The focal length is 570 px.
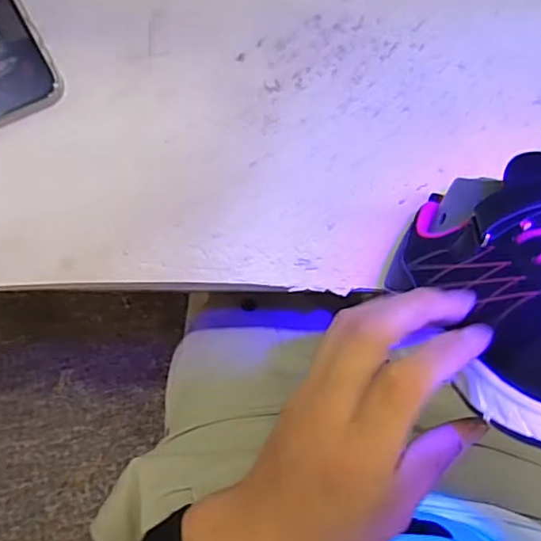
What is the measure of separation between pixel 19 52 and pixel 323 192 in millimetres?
196

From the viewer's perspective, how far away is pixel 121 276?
0.381 m

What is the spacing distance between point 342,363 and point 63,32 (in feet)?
0.920

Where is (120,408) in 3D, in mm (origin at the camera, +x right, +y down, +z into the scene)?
(-250, 245, 1097)

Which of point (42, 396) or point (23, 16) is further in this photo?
point (42, 396)

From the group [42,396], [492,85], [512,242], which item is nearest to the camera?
[512,242]

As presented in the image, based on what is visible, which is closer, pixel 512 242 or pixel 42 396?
pixel 512 242

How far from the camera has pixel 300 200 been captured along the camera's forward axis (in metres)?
0.375

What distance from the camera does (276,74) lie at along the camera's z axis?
377 mm

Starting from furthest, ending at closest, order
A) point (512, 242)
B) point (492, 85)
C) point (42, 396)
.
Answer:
1. point (42, 396)
2. point (492, 85)
3. point (512, 242)

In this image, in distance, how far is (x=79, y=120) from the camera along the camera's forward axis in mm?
384

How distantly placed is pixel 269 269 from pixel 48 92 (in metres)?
0.171

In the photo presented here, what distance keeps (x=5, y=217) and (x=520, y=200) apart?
0.304 m

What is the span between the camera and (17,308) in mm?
1135

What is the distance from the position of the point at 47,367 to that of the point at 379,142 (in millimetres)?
899

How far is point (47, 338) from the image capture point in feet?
3.614

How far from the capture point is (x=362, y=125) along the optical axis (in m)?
0.372

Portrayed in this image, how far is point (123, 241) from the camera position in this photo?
0.380 metres

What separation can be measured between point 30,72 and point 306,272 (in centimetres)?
20.3

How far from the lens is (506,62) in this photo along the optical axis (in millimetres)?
368

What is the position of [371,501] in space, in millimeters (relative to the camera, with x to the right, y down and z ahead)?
(44, 97, 235)

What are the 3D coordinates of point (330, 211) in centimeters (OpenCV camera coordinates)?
(4.3, -4.0, 37.5)
